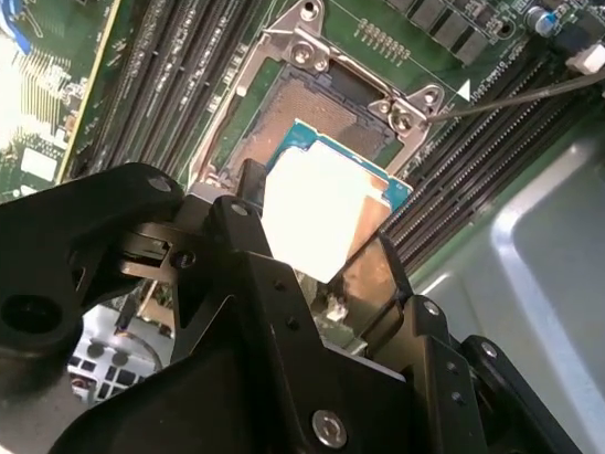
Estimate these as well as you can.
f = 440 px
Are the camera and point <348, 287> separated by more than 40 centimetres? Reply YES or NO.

NO.

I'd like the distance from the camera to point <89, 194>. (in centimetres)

8.6 centimetres.

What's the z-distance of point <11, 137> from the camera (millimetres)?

182 millimetres.

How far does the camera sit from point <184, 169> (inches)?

7.4 inches.

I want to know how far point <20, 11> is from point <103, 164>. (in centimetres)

6.1 centimetres.

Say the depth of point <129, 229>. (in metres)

0.092 metres.

